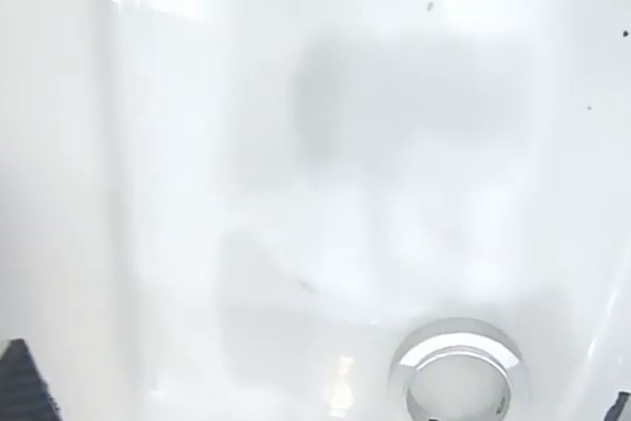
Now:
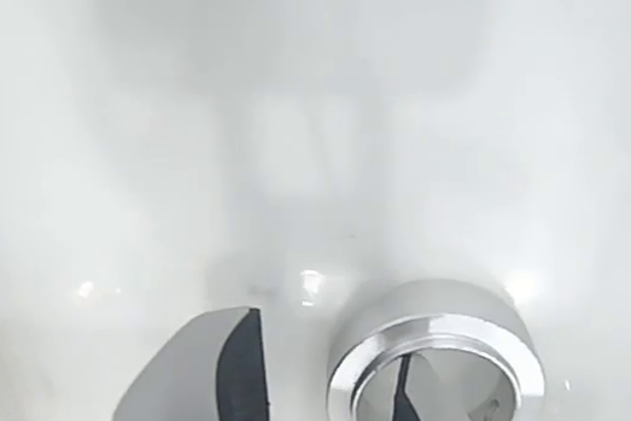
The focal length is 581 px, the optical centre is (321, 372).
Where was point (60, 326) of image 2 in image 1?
[179, 293]
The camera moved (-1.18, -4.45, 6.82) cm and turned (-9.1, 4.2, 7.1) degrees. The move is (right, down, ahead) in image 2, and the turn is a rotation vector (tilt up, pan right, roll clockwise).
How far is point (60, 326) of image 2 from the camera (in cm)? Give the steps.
In image 1: (179, 293)
Lens distortion: small
Corrected for the turn = (179, 293) rotated by (9.1, -4.2, -7.1) degrees = (112, 216)
Disparity in y = 216 − 326 = -110 px
Pixels from centre = 216 − 372 = -156 px
Depth = (focal length × move down − pixels from centre × move ahead) ÷ disparity = (581 × (-4.45) − (-156) × 6.82) ÷ (-110) = (-2585.45 − (-1063.92)) ÷ (-110) = -1521.53 ÷ (-110) = 13.8 cm
